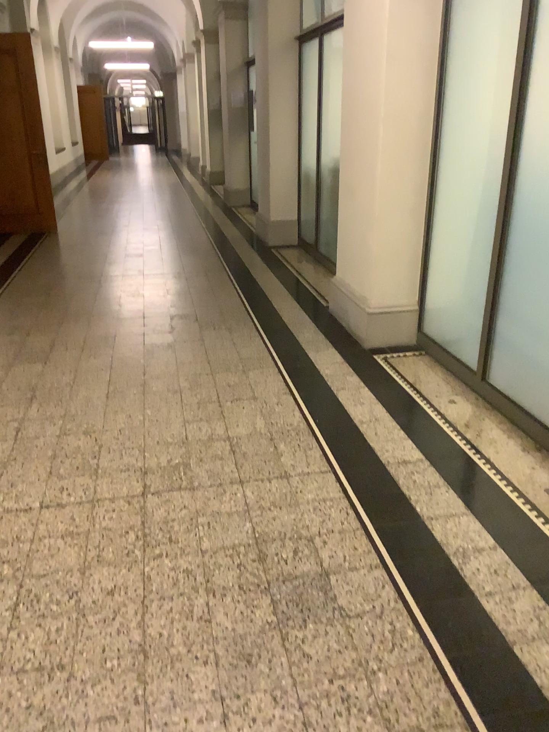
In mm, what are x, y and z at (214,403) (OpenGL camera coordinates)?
(-331, -213, -3293)

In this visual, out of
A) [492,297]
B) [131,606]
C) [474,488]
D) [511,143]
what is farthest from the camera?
[492,297]

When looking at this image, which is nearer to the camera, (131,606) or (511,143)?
(131,606)

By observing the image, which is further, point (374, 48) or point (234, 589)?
point (374, 48)

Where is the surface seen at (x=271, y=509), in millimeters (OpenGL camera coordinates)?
(-16, -578, -2424)

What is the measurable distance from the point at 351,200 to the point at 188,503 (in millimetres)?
2319

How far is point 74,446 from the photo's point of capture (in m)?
2.88

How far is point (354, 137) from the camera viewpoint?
12.1 ft

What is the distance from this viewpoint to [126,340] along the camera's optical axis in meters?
4.22

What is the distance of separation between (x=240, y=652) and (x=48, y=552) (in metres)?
0.84

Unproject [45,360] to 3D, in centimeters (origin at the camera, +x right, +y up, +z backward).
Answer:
(-147, 2, -391)

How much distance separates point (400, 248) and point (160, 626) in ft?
9.14

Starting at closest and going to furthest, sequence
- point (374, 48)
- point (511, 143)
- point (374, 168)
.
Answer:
1. point (511, 143)
2. point (374, 48)
3. point (374, 168)

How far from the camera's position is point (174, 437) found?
2.95 meters

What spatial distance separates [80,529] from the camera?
2.31 metres

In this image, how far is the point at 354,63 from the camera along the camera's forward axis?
3508mm

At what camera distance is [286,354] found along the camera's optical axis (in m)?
3.96

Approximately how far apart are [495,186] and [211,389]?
182 cm

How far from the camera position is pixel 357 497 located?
2471 millimetres

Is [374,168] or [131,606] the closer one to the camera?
[131,606]

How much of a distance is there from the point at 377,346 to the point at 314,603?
232 centimetres

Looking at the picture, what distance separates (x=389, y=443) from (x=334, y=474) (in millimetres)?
392

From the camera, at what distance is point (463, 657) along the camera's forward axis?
5.72ft
